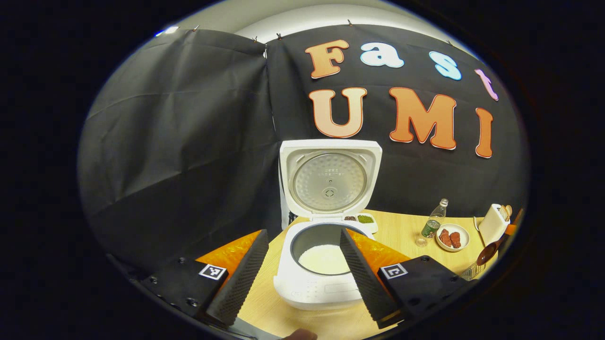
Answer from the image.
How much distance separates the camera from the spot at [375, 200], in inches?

About 29.3in

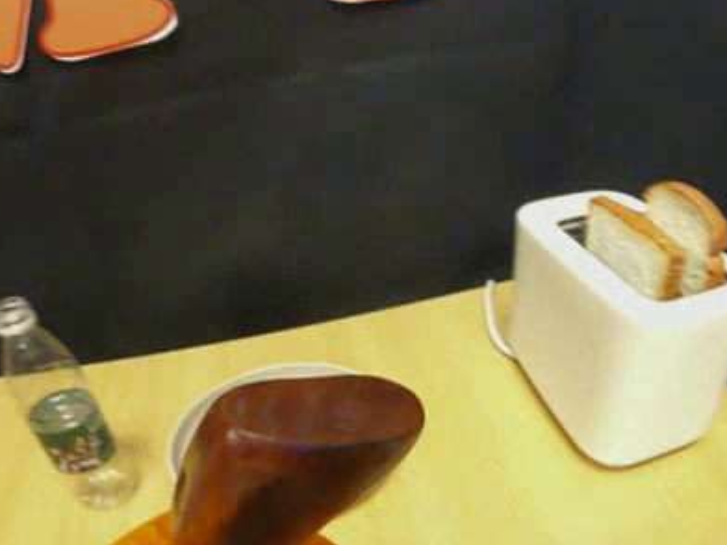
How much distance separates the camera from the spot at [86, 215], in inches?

About 24.7in

